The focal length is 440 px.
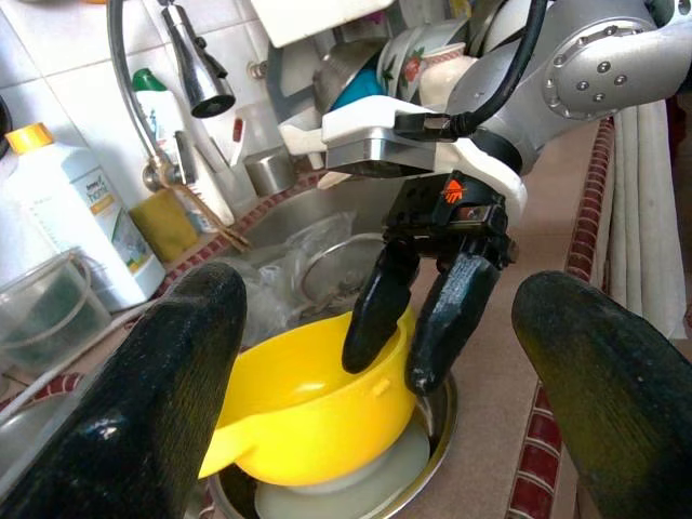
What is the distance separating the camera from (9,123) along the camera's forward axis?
489mm

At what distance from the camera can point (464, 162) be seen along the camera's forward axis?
19.9cm

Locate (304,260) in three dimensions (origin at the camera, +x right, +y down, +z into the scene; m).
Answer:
(-0.074, 0.003, 0.715)

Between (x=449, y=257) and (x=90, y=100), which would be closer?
(x=449, y=257)

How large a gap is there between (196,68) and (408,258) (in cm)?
36.2

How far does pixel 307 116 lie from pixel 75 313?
53.1cm

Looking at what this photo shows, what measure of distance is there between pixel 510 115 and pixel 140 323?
215 millimetres

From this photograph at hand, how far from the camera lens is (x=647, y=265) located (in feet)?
2.637

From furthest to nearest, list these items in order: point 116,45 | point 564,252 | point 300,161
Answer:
point 300,161 → point 116,45 → point 564,252

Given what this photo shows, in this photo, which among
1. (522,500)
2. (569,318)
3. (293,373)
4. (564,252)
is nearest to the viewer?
(569,318)

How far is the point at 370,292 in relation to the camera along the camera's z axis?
0.233 m

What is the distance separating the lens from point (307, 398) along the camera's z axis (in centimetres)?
25.5

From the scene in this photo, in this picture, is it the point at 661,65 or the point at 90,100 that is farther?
the point at 90,100

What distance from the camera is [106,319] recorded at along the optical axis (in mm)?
492

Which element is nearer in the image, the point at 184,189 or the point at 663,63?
the point at 663,63

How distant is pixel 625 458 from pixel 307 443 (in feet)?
0.447

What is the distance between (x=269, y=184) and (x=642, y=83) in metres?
0.630

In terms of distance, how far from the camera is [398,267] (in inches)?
9.33

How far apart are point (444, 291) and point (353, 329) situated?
0.062 metres

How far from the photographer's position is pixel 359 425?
0.603 feet

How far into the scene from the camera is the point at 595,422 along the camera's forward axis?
7.3cm

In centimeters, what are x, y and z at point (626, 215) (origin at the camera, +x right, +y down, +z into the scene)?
(52.1, -8.0, 81.0)

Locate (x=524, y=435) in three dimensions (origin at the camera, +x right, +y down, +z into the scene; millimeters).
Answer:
(91, 92, 223)
